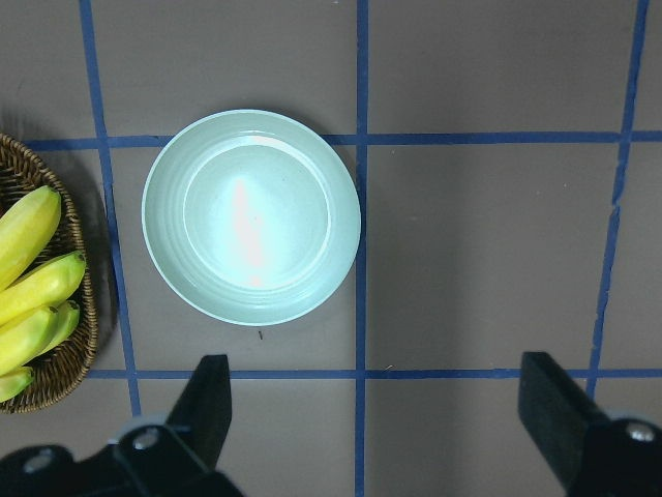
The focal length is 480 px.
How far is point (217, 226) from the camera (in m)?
0.454
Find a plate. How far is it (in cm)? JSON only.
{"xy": [251, 211], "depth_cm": 45.2}
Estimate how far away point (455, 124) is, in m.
0.435
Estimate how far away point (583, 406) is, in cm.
11.2
